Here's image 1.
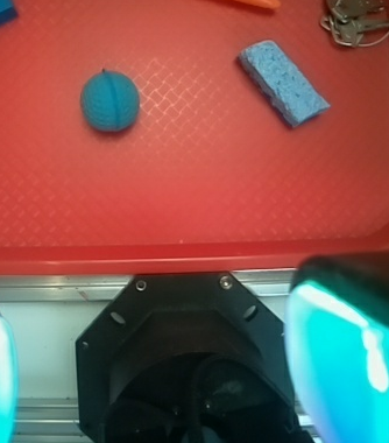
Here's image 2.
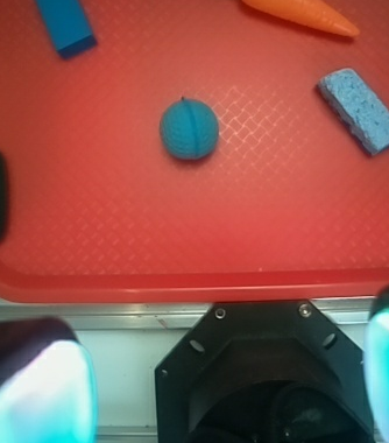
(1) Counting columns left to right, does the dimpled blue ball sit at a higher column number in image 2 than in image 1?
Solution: yes
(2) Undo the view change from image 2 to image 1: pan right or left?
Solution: left
